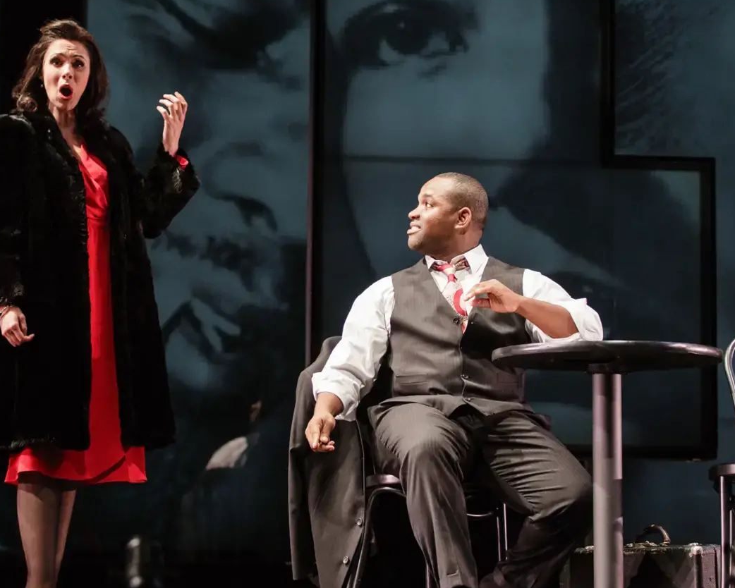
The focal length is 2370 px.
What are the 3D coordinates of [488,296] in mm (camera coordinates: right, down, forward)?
(304, 6, 5974)

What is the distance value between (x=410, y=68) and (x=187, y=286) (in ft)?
3.84

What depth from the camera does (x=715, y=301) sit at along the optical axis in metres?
8.63

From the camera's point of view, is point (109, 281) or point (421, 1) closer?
point (109, 281)

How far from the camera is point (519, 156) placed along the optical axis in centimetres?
870

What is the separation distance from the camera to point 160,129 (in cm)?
865

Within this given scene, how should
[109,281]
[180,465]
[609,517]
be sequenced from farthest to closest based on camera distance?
[180,465], [109,281], [609,517]

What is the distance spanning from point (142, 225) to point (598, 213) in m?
2.14

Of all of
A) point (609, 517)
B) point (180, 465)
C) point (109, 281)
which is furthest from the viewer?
point (180, 465)

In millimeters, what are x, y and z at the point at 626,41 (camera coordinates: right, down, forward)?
(960, -937, 8809)

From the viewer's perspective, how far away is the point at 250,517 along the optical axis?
27.1 feet

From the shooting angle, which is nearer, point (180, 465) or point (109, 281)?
point (109, 281)

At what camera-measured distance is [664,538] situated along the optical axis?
6804 millimetres

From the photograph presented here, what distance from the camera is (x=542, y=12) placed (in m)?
8.86

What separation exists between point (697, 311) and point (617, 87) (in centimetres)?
89

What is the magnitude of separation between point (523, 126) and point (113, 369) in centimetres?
246

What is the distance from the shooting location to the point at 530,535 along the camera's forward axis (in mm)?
6093

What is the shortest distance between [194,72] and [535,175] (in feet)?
4.26

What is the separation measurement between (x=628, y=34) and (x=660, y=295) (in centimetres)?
100

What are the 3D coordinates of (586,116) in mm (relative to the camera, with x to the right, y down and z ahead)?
(809, -655, 8764)

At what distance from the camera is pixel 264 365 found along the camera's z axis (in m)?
8.42

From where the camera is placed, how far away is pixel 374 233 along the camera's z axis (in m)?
8.59

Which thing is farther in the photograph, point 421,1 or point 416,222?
point 421,1
